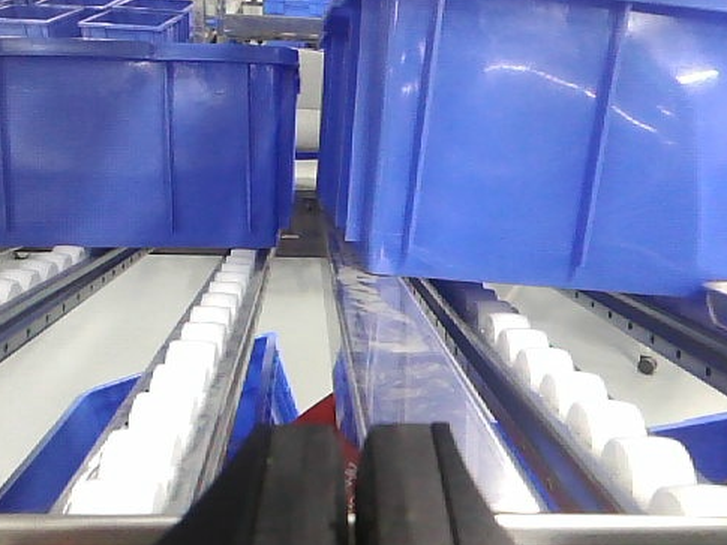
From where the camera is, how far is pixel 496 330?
0.413 metres

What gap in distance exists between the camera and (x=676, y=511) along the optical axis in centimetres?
23.7

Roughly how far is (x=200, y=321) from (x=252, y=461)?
1.080 feet

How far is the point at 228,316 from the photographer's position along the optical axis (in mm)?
431

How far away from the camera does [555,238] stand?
0.443 metres

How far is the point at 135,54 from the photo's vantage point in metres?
0.584

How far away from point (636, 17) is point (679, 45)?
0.103ft

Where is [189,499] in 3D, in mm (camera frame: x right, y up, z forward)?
(-55, -72, 234)

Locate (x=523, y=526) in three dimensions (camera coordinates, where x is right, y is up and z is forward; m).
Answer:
(0.035, -0.056, 0.166)

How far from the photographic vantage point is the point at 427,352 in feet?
1.046

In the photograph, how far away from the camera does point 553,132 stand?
0.418 meters

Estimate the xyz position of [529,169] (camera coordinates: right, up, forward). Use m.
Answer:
(0.095, 0.059, 0.424)

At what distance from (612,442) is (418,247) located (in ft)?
0.594

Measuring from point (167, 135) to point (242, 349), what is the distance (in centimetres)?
28.4

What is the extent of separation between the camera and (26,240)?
614mm

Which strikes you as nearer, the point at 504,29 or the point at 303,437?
the point at 303,437

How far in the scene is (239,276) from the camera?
559 millimetres

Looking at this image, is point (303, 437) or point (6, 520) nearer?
point (303, 437)

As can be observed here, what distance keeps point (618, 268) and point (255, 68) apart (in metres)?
0.336

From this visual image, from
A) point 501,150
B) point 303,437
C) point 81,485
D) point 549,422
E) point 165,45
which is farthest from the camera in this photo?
point 165,45

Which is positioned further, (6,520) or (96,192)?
(96,192)

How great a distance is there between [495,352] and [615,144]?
5.48 inches

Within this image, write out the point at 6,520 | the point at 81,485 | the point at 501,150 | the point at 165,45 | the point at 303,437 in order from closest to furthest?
the point at 303,437, the point at 6,520, the point at 81,485, the point at 501,150, the point at 165,45
